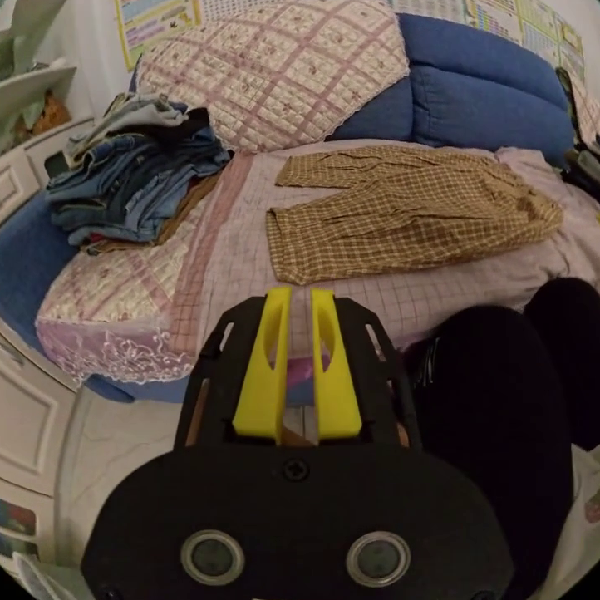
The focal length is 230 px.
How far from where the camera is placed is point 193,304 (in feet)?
1.471

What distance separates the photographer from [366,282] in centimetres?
40.9

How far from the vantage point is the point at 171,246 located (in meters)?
0.612

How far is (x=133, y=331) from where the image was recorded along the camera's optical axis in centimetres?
45.5

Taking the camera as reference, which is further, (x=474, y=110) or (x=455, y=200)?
(x=474, y=110)

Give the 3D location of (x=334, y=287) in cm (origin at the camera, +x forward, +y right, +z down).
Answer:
(41.3, 6.1, -2.3)

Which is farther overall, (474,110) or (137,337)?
(474,110)

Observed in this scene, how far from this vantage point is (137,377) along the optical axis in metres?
0.532

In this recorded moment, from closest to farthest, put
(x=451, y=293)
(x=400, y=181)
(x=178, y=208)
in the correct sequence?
1. (x=451, y=293)
2. (x=400, y=181)
3. (x=178, y=208)

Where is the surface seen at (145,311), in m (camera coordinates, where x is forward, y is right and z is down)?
(0.472, -0.354, 0.028)

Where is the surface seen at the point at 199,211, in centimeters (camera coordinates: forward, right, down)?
(72.9, -34.7, -30.1)

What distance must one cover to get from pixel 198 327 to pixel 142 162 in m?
0.594

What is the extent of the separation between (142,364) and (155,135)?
70.1 centimetres

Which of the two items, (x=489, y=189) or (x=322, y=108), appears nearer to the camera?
(x=489, y=189)

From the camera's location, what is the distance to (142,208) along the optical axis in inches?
23.56

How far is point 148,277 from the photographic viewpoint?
0.536m

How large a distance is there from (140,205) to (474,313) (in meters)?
0.898

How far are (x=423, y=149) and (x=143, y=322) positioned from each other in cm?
129.5

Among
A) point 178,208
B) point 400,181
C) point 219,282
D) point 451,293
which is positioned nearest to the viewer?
point 451,293

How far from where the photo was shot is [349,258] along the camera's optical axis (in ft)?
1.459

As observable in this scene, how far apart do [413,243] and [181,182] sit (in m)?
0.809

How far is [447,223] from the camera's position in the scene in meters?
0.442

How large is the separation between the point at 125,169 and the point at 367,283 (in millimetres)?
750
